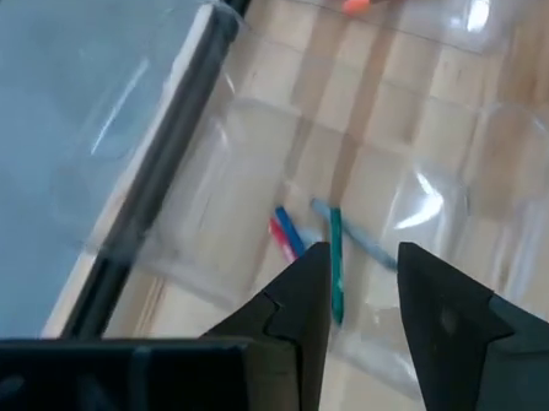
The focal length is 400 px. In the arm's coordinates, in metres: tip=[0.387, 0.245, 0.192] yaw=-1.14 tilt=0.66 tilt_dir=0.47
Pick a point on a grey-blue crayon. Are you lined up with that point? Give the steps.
Grey-blue crayon: at (322, 209)
Where the gripper would land if lowered vertically: (358, 300)
Offset right in the image ≈ -0.027 m
Offset up in the image ≈ 0.071 m
Image right, in the arm's axes = (cos(yaw), sin(yaw)) = (cos(-1.14), sin(-1.14)) = (0.418, -0.909)
Image up, in the arm's axes = (-sin(yaw), cos(yaw)) = (0.909, 0.418)
Move = offset right · image right + offset up · image up = -0.027 · (0.418, -0.909) + 0.071 · (0.909, 0.418) = (0.053, 0.054) m
New position = tip + move = (0.387, 0.245) + (0.053, 0.054) = (0.440, 0.299) m
Length of the move = √(0.053² + 0.054²) = 0.076 m
Lined up (within 0.02 m)? 0.076 ≥ 0.02, so no
